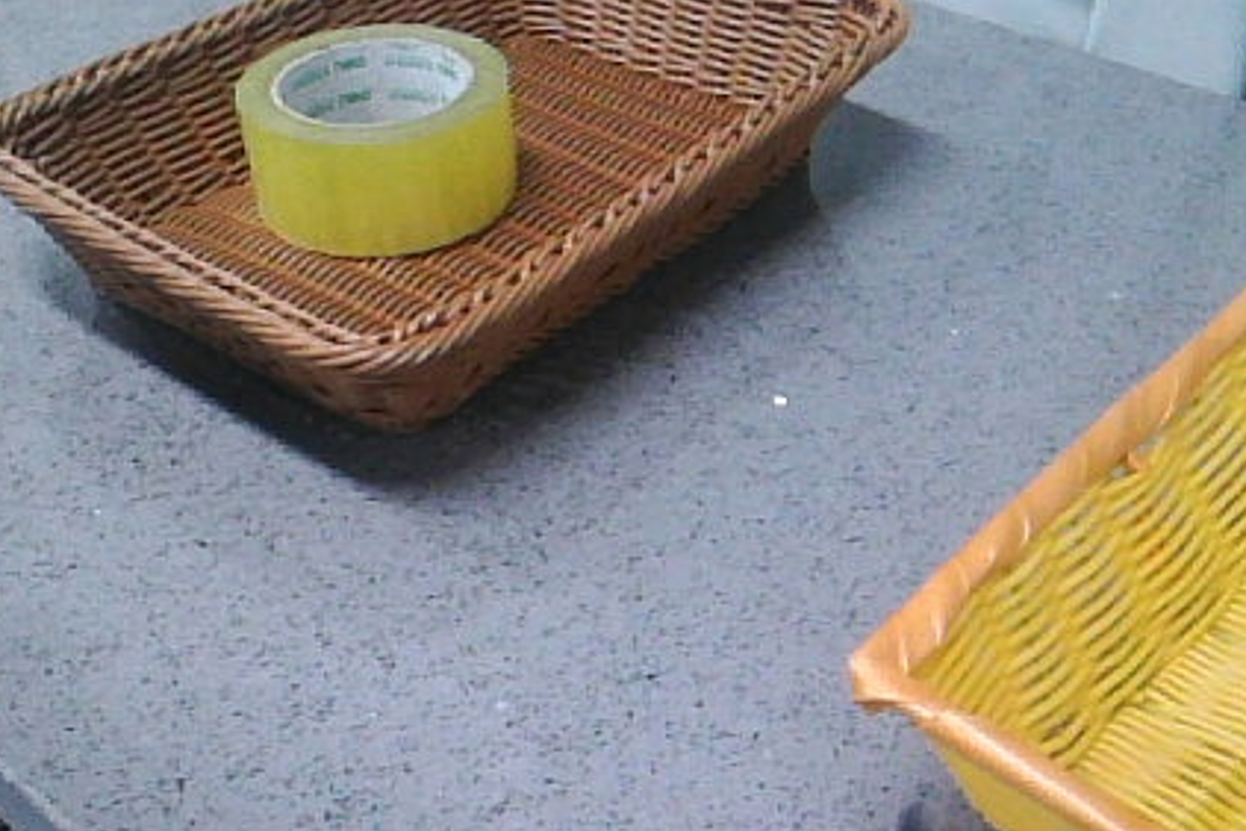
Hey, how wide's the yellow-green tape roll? 4.1 inches
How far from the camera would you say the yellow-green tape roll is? 22.1 inches
